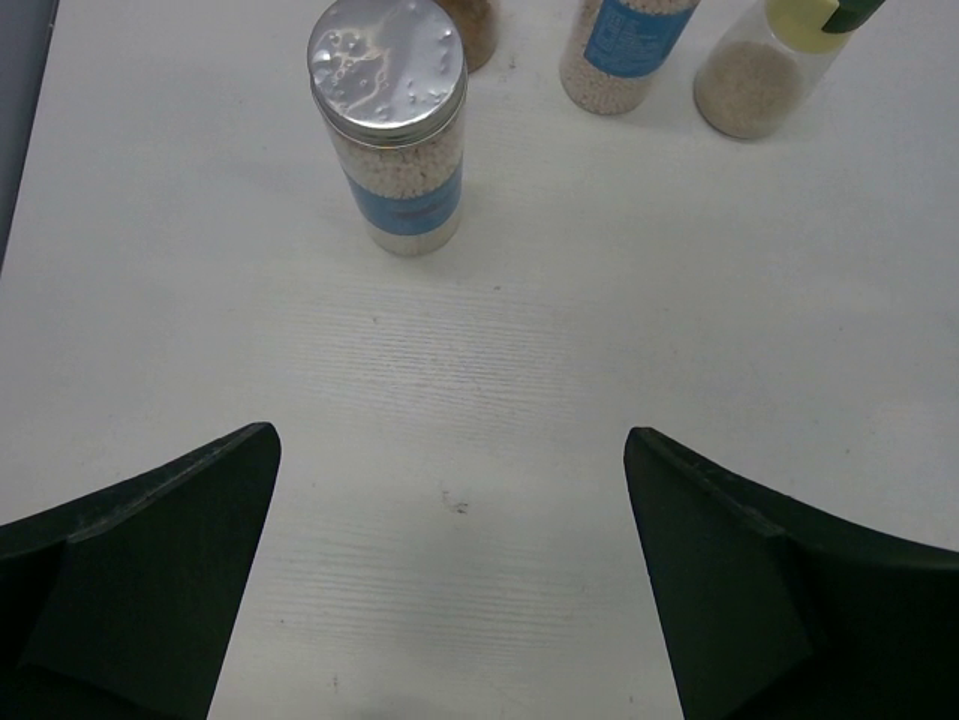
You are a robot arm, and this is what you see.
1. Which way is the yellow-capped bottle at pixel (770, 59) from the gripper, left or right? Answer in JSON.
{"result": "right"}
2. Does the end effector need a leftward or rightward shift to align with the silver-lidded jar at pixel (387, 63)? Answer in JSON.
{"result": "left"}
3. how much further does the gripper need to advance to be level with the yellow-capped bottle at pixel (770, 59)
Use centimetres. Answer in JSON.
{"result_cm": 23.8}
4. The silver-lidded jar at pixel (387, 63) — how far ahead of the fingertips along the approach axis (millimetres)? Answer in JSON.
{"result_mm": 131}
